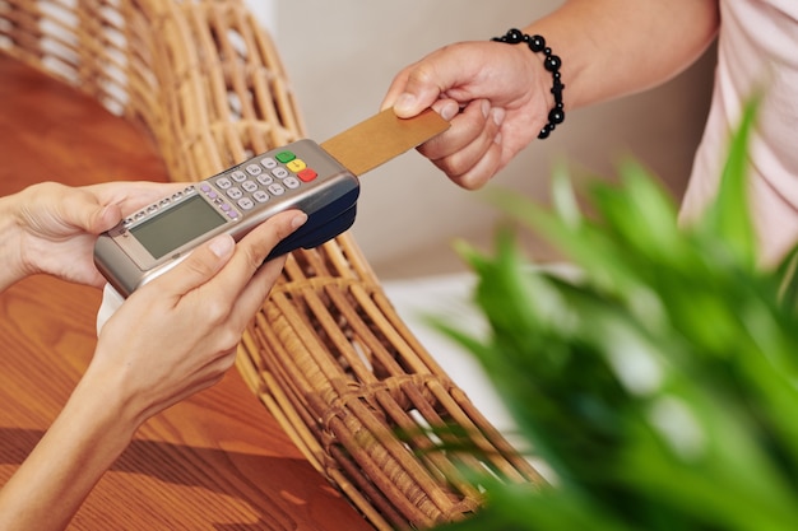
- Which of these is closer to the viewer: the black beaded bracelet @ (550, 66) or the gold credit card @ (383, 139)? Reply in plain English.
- The nearer to the camera, of the black beaded bracelet @ (550, 66) and the gold credit card @ (383, 139), is the gold credit card.
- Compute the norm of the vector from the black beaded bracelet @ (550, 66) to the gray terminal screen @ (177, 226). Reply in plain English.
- The distance from the black beaded bracelet @ (550, 66) to the gray terminal screen @ (177, 226) is 33.0 centimetres.
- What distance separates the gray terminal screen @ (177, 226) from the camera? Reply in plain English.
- The z-distance from the camera to the gray terminal screen @ (177, 226) is 79.8 centimetres.
